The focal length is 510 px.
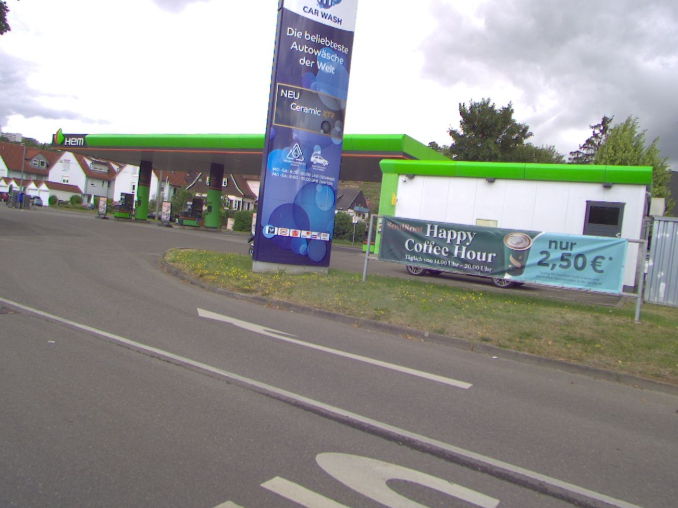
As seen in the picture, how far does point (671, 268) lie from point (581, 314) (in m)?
4.88

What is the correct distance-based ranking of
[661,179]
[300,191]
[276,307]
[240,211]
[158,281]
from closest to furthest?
[276,307], [158,281], [300,191], [661,179], [240,211]

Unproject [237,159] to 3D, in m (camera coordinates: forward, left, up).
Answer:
(30.68, 6.04, 5.45)

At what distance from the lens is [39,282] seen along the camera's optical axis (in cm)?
990

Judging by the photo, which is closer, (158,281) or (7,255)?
(158,281)

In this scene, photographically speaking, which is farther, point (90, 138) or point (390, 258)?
point (90, 138)

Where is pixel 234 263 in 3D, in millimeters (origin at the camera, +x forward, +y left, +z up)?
(13993, 2857, -242)

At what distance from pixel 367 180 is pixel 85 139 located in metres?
19.3

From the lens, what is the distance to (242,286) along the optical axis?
437 inches

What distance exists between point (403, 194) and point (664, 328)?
1467 cm

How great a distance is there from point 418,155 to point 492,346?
676 inches

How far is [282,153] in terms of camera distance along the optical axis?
41.5ft

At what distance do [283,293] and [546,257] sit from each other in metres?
5.33

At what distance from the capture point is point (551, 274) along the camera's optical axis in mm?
10043

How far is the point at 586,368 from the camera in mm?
7188

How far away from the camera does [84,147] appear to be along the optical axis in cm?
3546

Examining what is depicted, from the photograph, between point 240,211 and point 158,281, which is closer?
point 158,281

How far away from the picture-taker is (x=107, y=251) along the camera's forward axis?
52.2ft

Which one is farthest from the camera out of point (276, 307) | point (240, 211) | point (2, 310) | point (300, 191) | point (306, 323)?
point (240, 211)

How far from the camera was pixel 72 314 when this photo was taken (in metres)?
7.64

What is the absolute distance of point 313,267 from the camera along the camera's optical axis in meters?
13.3

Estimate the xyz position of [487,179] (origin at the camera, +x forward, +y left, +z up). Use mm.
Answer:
(20754, -5997, 2897)

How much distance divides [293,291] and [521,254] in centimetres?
472
